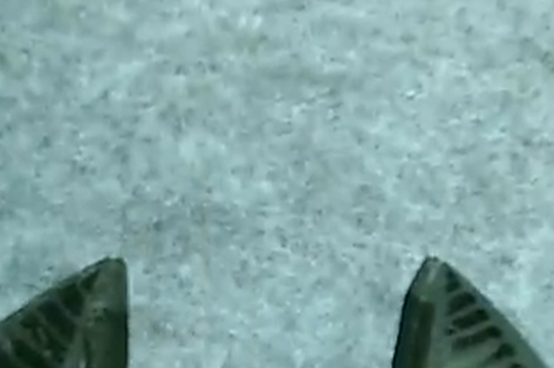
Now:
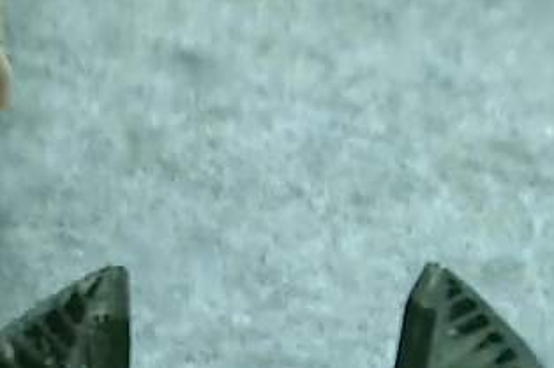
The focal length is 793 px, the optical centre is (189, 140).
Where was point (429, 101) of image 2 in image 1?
out of view
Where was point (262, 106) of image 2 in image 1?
out of view
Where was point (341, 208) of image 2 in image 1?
out of view
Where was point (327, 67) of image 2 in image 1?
out of view
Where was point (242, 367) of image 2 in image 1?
[254, 90]
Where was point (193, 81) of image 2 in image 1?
out of view
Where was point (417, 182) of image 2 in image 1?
out of view
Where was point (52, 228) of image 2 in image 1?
out of view
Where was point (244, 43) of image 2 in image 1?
out of view
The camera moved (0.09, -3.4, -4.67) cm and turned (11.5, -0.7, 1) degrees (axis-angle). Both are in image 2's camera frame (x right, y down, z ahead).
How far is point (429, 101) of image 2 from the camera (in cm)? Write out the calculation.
Match in image 1: out of view, so can't triangulate
Depth ≈ 21.1 cm
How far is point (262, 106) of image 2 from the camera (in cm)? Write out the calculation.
Match in image 1: out of view, so can't triangulate
Depth ≈ 20.6 cm
